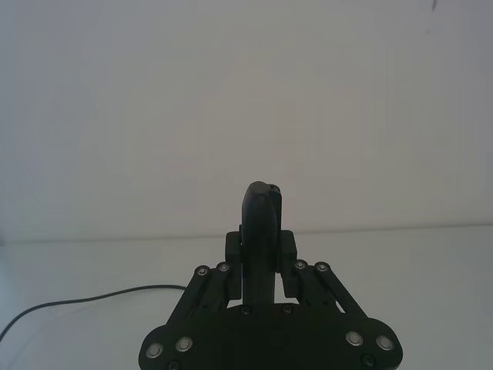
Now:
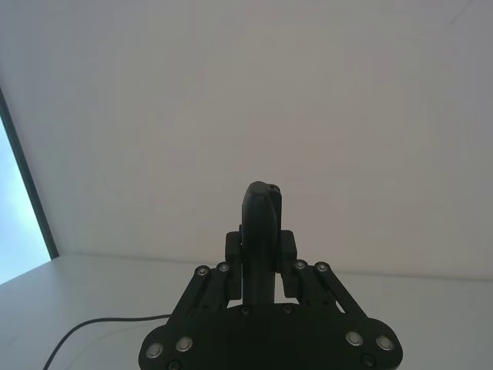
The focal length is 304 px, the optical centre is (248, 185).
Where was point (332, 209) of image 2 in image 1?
[277, 176]
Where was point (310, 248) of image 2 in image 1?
hidden
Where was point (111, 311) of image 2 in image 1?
[62, 293]
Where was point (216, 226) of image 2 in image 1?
[167, 200]
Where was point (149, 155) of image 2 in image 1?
[89, 131]
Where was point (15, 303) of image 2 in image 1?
out of view
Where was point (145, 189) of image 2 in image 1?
[89, 167]
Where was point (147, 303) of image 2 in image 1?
[100, 281]
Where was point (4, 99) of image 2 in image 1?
out of view
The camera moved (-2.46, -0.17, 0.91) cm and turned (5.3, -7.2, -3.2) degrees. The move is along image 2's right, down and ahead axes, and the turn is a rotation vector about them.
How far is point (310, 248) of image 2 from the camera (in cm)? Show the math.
In image 1: hidden, so can't triangulate
Depth by eye: about 53.0 cm
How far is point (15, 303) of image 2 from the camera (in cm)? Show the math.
In image 1: out of view, so can't triangulate
Depth by eye: about 56.8 cm
